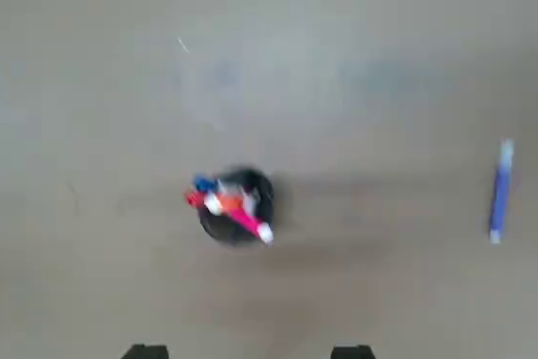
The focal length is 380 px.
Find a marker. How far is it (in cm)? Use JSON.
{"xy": [499, 190], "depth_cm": 51.9}
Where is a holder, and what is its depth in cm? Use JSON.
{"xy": [237, 205], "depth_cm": 43.6}
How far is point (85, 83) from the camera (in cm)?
49.8
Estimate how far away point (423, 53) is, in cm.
47.3
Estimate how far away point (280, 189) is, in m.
0.530
